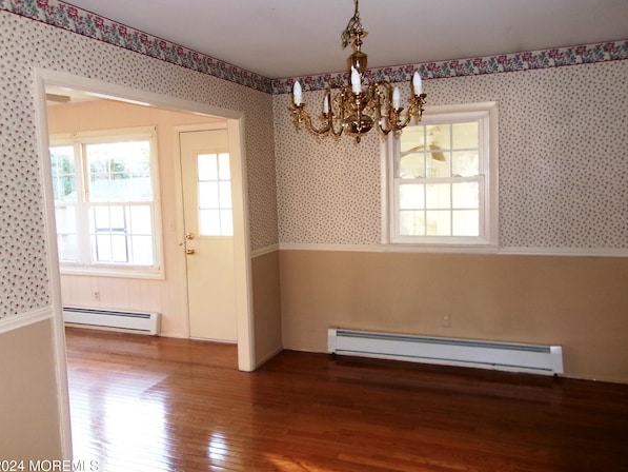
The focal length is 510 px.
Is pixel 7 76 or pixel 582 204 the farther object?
pixel 582 204

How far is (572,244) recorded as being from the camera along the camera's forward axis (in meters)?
4.02

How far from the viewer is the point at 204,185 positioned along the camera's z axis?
5149 mm

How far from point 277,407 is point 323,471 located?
90cm

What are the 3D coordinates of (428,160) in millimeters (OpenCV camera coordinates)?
(1013, -664, 4473)

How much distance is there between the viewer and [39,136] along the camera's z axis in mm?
2539

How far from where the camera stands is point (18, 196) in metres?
2.44

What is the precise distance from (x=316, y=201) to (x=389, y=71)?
134 centimetres

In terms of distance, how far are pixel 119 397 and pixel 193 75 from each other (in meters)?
2.51

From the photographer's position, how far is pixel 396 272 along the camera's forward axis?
4.58m

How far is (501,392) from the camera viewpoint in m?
3.84

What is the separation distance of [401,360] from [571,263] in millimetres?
1640

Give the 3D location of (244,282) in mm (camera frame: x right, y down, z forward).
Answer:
(-603, 407, 4419)

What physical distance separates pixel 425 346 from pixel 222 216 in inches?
91.6

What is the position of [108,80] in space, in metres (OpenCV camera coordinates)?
(-1.19, -0.90, 2.94)

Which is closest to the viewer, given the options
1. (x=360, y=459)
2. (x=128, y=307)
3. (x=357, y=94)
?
(x=357, y=94)

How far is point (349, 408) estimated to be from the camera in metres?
3.65

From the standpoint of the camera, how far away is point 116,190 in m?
5.66

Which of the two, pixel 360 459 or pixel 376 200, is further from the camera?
pixel 376 200

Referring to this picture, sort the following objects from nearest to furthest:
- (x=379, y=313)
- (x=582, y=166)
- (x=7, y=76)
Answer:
(x=7, y=76) < (x=582, y=166) < (x=379, y=313)

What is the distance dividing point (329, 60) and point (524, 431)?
3.03 metres

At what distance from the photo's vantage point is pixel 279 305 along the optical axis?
4.98 metres
